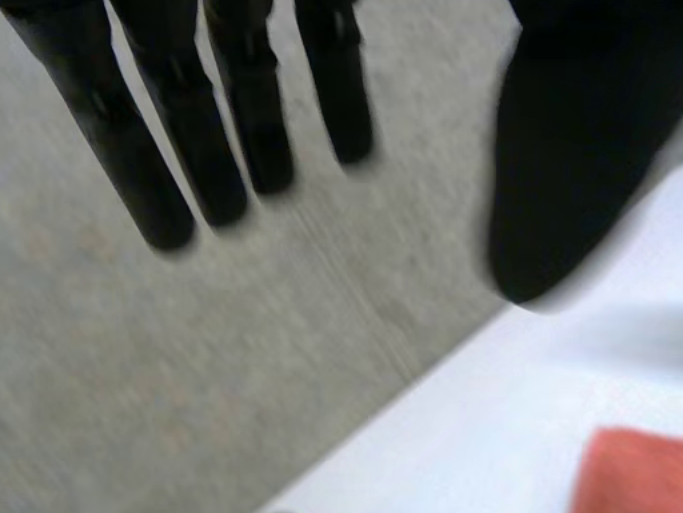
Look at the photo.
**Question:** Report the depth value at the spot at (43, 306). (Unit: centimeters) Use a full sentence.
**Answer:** Measured from the camera, the spot at (43, 306) is 60.5 cm away.

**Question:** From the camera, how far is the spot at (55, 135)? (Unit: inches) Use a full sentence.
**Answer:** From the viewpoint of this photo, the spot at (55, 135) is 24.0 in away.

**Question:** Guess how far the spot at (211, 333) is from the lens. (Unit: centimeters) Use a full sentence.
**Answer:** The spot at (211, 333) appears at a camera distance of 67.4 cm.

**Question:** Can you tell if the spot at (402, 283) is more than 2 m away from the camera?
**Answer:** no

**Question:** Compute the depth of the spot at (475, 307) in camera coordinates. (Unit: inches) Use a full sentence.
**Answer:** The spot at (475, 307) has a depth from the camera of 32.3 in.

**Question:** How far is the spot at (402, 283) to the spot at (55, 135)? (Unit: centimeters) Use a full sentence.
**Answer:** A straight line from the spot at (402, 283) to the spot at (55, 135) would be 49.3 cm long.

